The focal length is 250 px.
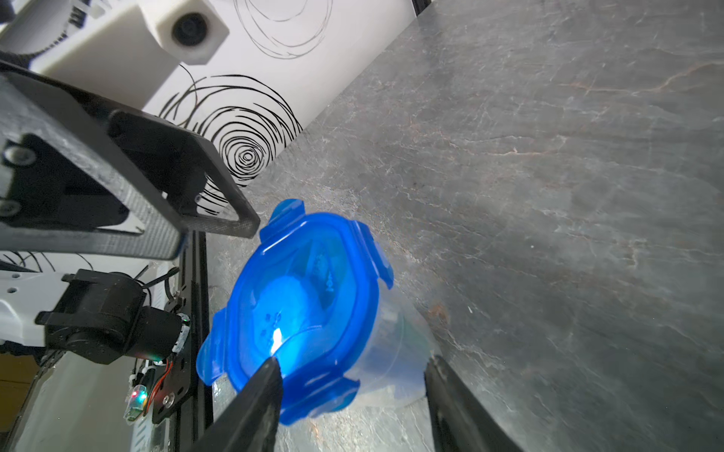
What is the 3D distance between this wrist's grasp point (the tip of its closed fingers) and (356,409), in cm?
15.7

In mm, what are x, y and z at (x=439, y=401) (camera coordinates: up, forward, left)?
(-53, 81, -27)

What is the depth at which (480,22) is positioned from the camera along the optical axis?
422 mm

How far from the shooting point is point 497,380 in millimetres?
181

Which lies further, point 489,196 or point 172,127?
point 489,196

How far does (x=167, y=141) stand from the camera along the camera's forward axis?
166 millimetres

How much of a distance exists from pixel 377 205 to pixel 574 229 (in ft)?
0.641

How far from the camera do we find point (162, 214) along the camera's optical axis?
0.351 feet

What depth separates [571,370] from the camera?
0.164 m

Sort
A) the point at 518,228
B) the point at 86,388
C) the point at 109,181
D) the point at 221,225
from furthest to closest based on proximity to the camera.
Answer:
1. the point at 86,388
2. the point at 518,228
3. the point at 221,225
4. the point at 109,181

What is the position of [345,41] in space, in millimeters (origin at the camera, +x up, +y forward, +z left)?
(396, 586, 20)

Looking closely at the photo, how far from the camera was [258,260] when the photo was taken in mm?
147

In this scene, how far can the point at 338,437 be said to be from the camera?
8.43 inches

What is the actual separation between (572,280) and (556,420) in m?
0.088

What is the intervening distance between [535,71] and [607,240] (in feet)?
0.727

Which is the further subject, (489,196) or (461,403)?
(489,196)

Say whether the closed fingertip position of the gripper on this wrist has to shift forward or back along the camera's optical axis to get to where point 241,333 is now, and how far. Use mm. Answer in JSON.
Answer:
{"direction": "forward", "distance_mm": 32}

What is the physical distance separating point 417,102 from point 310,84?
1.020 ft

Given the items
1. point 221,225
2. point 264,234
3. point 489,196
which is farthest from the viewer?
point 489,196

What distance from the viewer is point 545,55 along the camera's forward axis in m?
0.311

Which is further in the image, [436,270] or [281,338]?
[436,270]

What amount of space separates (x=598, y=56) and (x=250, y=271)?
0.398m

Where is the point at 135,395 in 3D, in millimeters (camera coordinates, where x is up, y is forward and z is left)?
(-222, 353, 307)

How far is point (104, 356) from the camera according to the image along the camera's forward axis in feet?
1.035

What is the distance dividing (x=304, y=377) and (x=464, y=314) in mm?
161

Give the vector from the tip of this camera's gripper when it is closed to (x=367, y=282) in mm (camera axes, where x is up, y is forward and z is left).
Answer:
(27, 17, -5)

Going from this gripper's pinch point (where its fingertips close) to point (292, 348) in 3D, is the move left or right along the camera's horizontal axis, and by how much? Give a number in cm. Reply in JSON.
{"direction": "left", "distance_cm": 2.7}
